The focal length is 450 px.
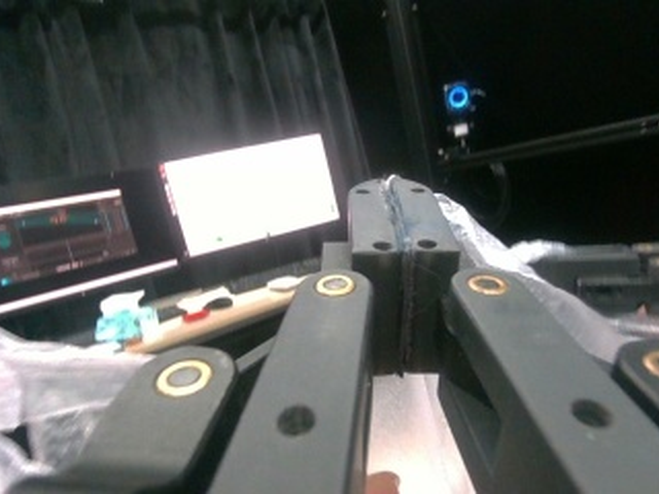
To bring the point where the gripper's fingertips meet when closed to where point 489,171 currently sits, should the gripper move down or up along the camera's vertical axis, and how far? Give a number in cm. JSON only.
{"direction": "up", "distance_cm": 22.5}

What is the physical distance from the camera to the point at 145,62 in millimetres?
1851

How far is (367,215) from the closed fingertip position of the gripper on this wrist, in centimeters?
0.7

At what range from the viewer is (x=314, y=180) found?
5.445ft

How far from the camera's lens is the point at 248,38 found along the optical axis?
203.0 centimetres

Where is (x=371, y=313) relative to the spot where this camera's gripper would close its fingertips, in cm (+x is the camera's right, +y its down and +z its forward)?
(-0.6, 1.5, -3.5)

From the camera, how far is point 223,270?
1.633 m

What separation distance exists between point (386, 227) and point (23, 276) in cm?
151.6

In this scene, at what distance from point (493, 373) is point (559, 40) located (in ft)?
4.278

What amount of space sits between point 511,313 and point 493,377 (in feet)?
0.040

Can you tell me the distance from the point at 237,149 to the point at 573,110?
105.4cm

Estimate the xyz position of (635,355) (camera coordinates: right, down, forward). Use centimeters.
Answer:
(4.3, 1.5, 5.9)

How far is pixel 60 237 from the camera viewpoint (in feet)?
4.517

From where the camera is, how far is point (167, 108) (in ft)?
6.216

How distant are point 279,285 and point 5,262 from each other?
2.490 ft

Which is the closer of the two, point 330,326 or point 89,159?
point 330,326

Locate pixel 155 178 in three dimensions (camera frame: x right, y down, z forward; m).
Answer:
(-0.569, -0.227, 1.514)

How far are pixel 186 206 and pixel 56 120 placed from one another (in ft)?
2.092

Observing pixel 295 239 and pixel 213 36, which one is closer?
pixel 295 239

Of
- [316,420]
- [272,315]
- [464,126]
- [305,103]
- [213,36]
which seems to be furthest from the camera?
[305,103]

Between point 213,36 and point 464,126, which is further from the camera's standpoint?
point 213,36

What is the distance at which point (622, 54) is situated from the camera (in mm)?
988

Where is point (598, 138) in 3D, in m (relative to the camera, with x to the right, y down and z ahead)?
(0.631, -0.255, 1.001)

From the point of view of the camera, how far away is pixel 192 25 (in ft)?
6.380

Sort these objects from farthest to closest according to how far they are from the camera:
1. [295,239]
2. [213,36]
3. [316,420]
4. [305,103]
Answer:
[305,103]
[213,36]
[295,239]
[316,420]

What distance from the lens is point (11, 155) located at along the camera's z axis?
1629 mm

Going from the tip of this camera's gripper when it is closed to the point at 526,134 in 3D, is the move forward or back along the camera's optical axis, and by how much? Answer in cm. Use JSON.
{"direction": "forward", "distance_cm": 111.1}
